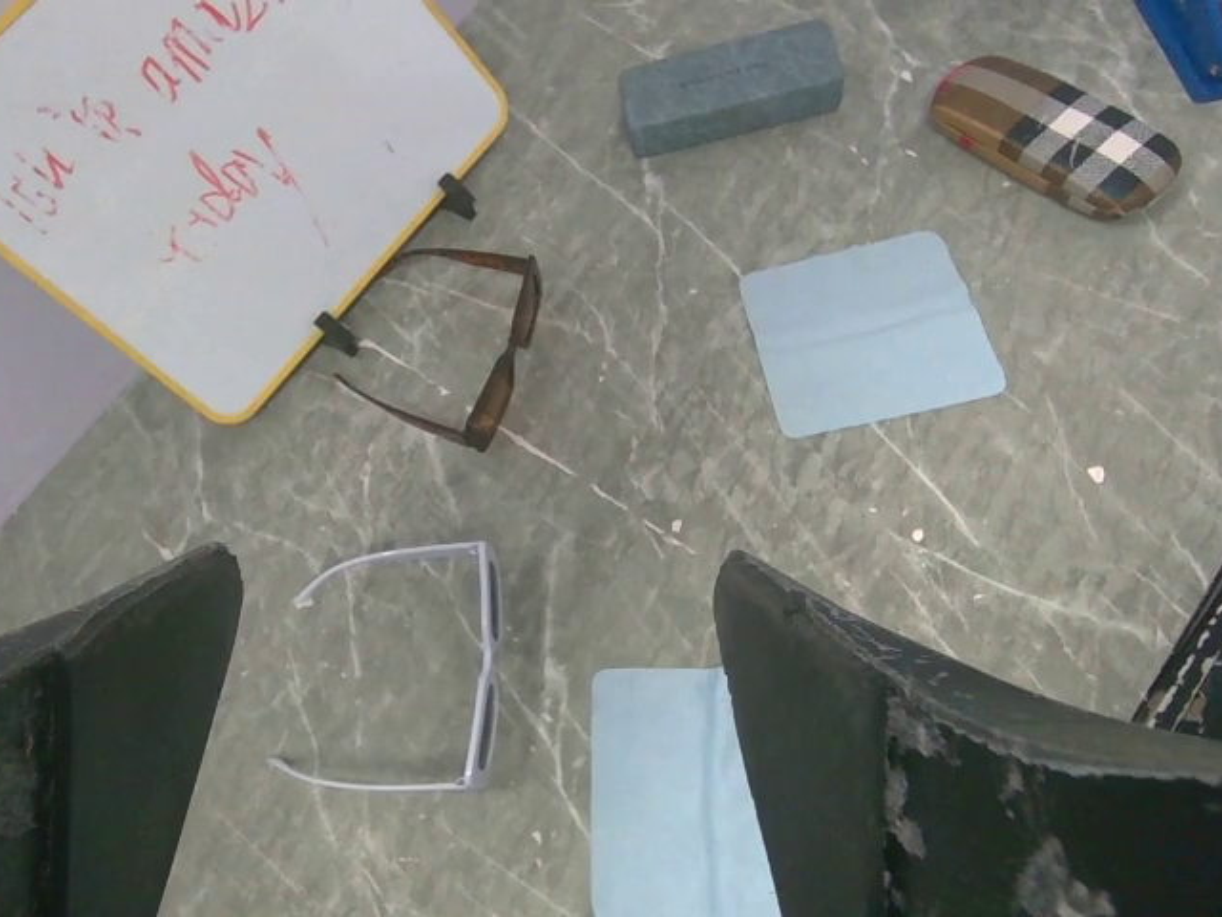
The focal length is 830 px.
the light-blue cloth at (875, 352) span across: 14 centimetres
distance the light-blue cloth at (875, 352) to the whiteboard at (189, 151): 49 centimetres
gripper opening for the plaid case at (1022, 119): 6 centimetres
the plaid case at (1022, 119) maximum length: 15 centimetres
